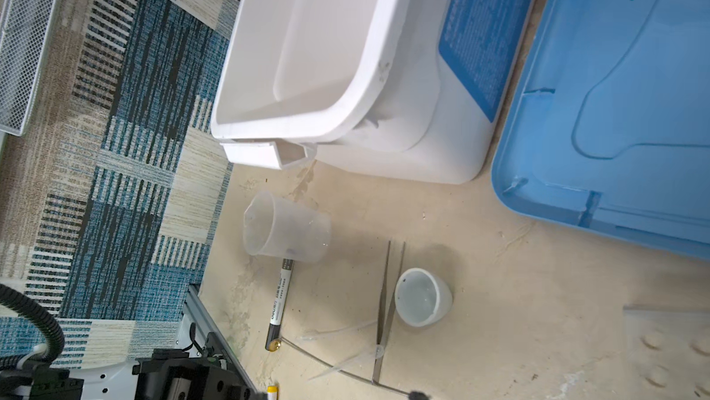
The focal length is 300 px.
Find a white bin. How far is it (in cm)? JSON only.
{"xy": [332, 111], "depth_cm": 15.2}
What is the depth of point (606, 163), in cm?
20.0
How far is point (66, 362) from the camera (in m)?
0.68
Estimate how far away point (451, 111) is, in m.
0.21
